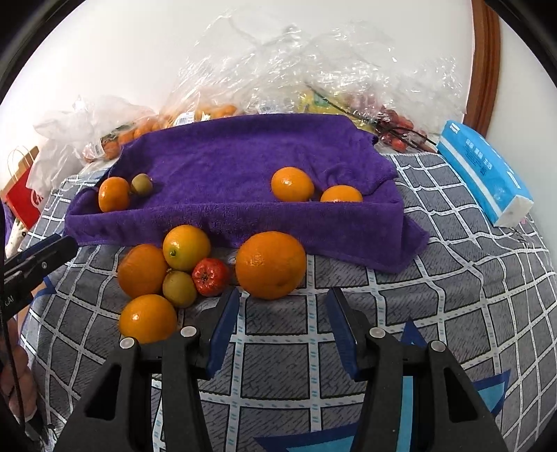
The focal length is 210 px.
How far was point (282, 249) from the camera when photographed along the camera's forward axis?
115mm

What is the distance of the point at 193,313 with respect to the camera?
4.84 inches

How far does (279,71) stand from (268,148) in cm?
16.6

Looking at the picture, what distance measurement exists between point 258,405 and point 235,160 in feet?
0.792

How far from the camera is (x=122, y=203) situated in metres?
0.179

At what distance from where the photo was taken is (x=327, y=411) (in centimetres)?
8.3

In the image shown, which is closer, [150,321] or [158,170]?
[150,321]

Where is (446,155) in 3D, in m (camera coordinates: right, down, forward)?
(0.234, -0.116, 0.224)

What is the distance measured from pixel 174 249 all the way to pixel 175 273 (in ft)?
0.049

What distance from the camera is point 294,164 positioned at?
0.747 ft

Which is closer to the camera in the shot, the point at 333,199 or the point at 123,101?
the point at 333,199

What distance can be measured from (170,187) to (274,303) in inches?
7.07

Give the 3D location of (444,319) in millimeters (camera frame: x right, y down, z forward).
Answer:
(104, 53, 101)

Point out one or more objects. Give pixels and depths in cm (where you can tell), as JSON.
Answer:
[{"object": "blue tissue pack", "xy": [484, 170]}, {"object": "small green fruit", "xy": [142, 183], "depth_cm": 19.4}, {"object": "purple towel", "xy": [244, 160], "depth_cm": 24.1}, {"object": "small red fruit", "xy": [210, 276], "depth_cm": 12.3}, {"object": "red paper bag", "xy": [24, 195]}]

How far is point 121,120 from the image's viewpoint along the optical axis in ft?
0.883

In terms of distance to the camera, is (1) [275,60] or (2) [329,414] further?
(1) [275,60]

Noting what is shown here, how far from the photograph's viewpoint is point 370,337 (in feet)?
0.235

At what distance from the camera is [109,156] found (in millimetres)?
314
